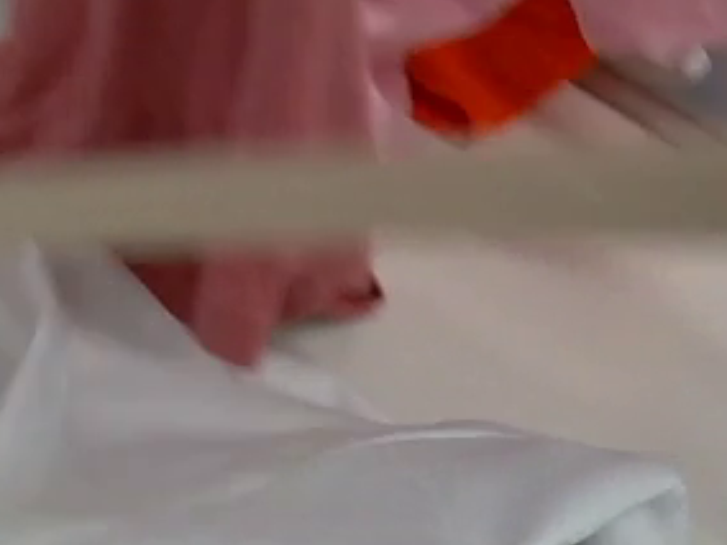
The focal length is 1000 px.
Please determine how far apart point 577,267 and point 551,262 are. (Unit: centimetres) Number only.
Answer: 1.5
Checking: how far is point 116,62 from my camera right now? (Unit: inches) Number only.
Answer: 17.3
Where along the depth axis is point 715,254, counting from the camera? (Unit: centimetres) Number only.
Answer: 56.7
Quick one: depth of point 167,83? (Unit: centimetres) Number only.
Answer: 41.8
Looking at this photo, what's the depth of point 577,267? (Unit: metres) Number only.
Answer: 0.550
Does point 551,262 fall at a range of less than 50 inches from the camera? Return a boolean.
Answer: true
